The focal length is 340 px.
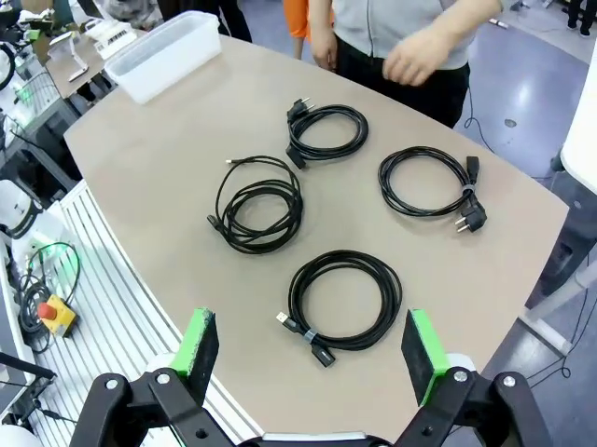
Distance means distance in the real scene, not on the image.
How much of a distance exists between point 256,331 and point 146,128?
590mm

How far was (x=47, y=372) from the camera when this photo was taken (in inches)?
21.77

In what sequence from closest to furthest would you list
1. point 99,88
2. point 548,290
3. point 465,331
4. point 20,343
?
point 465,331, point 20,343, point 548,290, point 99,88

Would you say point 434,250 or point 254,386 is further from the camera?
point 434,250

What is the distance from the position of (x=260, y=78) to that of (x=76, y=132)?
1.960ft

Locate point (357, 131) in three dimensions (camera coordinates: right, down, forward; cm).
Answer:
(10.5, -18.4, 60.2)

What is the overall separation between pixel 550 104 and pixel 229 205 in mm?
2311

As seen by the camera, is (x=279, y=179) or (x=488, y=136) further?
(x=488, y=136)

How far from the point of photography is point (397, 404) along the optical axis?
38.2 cm

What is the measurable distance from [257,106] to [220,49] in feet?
1.073

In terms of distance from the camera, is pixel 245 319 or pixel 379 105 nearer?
pixel 245 319

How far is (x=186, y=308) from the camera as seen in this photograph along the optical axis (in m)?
0.502

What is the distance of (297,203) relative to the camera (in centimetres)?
54.8

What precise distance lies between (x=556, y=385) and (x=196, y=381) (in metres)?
1.542

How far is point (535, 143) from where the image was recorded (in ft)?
5.226

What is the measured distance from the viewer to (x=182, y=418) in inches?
3.17

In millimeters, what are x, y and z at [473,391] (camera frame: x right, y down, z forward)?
(56, 53, 92)

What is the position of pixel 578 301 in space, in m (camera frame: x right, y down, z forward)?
(1.273, 0.321, 1.149)

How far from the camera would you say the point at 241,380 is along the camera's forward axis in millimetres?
432

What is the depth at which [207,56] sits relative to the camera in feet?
2.798

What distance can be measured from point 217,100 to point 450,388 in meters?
0.801

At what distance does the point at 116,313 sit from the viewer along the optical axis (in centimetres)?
68.2

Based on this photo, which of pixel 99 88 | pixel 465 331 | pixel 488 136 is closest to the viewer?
pixel 465 331
